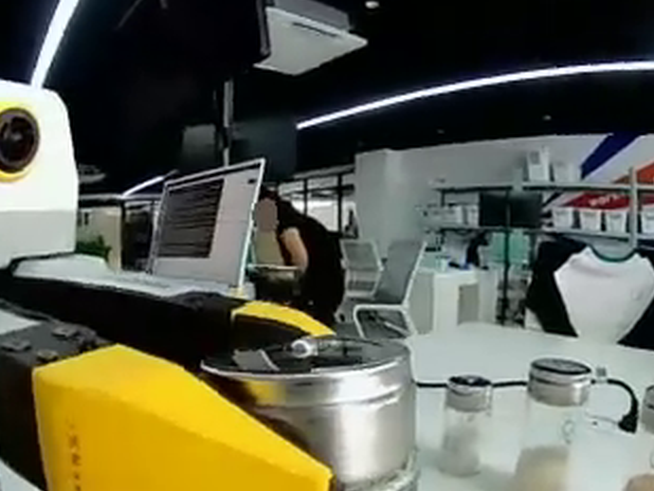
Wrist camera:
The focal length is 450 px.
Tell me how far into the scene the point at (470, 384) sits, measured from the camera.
~0.38 meters.
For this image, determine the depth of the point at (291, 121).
~2.12 meters.
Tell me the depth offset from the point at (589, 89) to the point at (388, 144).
~2.08 meters.
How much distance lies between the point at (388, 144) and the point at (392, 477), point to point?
~6.26 meters.
